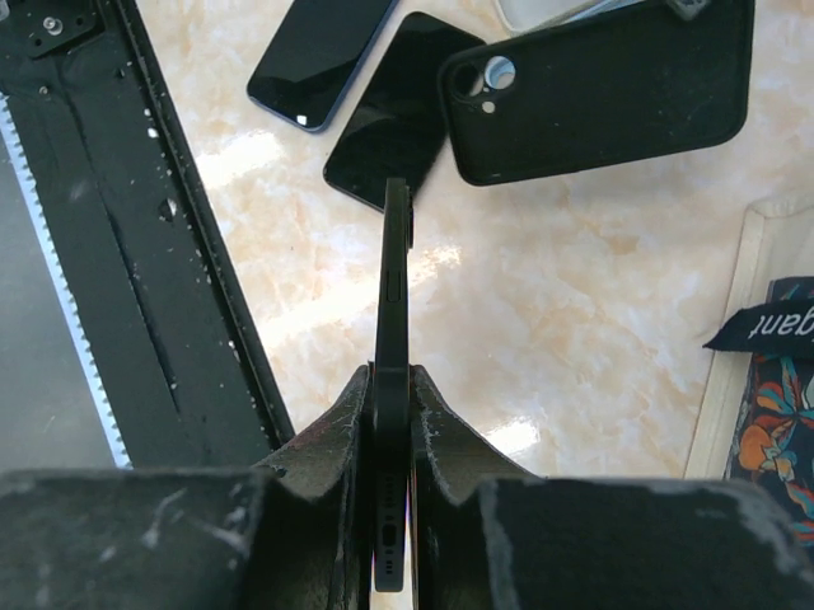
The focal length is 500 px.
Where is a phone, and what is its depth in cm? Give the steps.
Pixel: (394, 136)
Edges: (361, 201), (449, 24)
Size in pixels = √((449 - 361)² + (201 - 24)²) = 198 px
Physical size ≈ 14.7 cm
Distance = focal length × physical size / size in pixels = 500 × 14.7 / 198 = 37.1 cm
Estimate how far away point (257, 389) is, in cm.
38.8
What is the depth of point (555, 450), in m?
0.36
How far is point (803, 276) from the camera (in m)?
0.28
